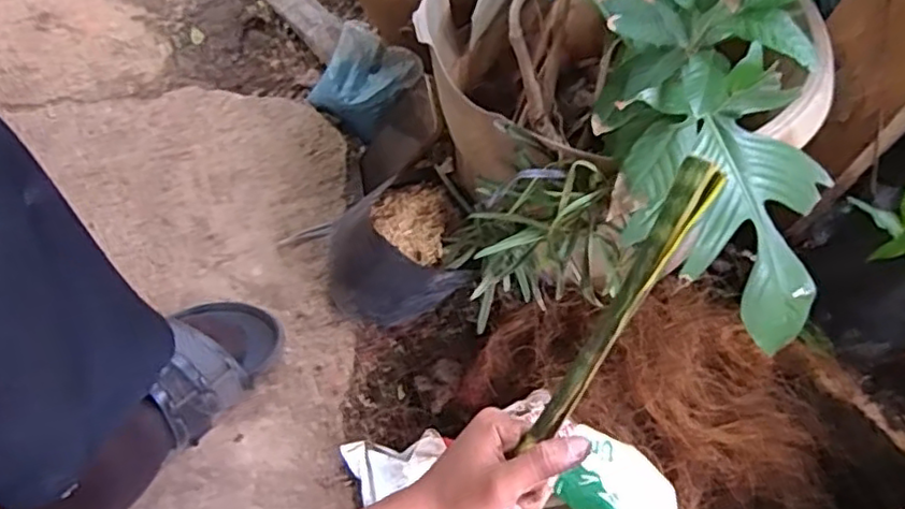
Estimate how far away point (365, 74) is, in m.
0.865
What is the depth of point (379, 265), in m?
0.656
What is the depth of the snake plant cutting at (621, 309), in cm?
41.6
